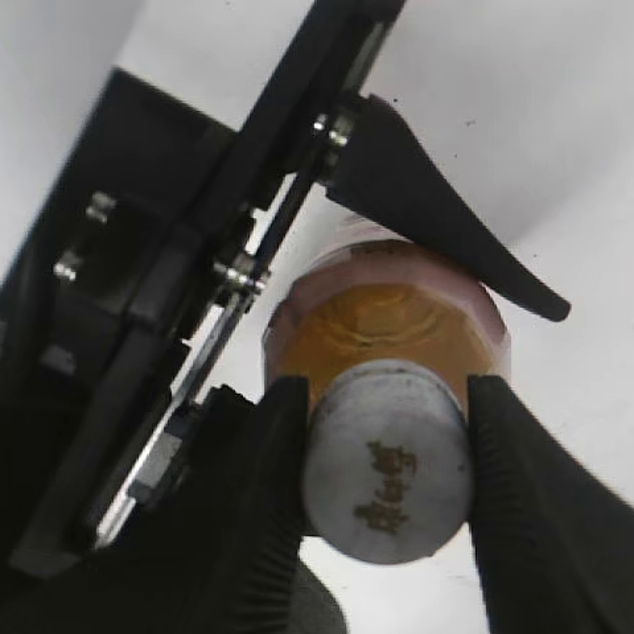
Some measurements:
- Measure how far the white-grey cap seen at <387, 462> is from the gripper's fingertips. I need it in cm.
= 2.0
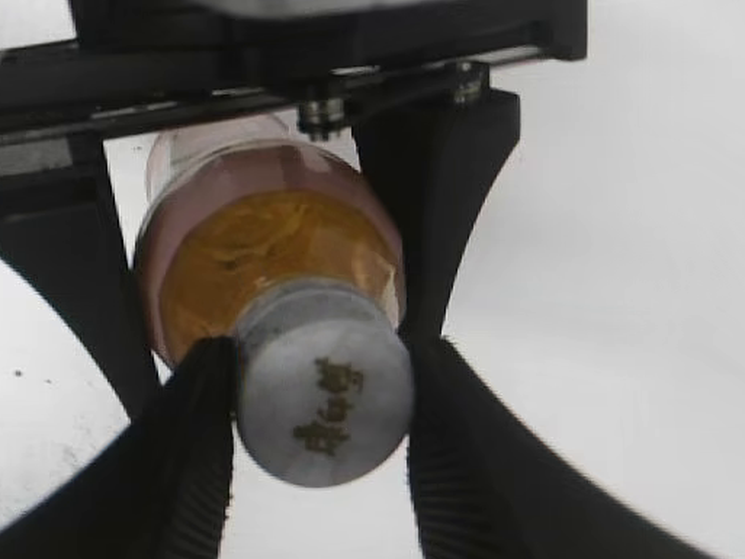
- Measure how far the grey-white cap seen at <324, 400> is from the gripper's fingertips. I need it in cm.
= 1.7
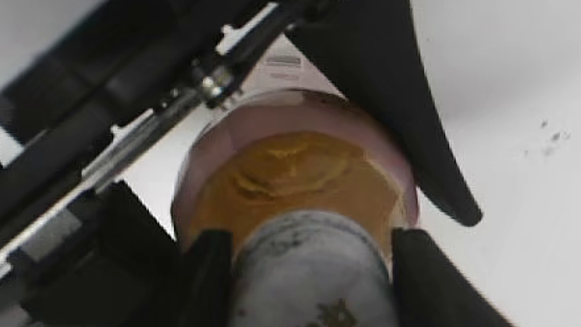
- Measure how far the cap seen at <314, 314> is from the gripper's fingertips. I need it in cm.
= 2.2
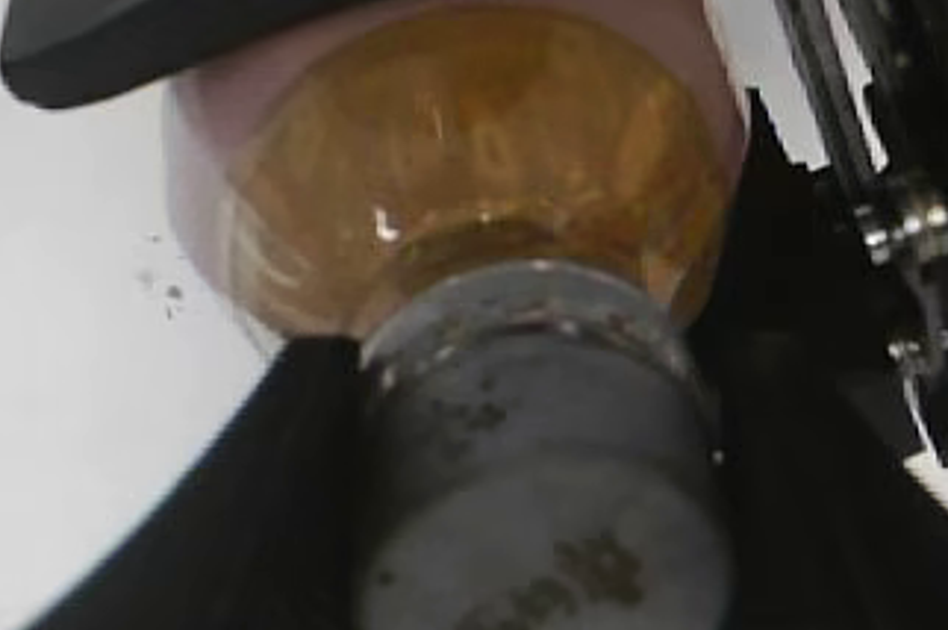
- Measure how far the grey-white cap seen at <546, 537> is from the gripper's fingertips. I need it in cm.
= 2.2
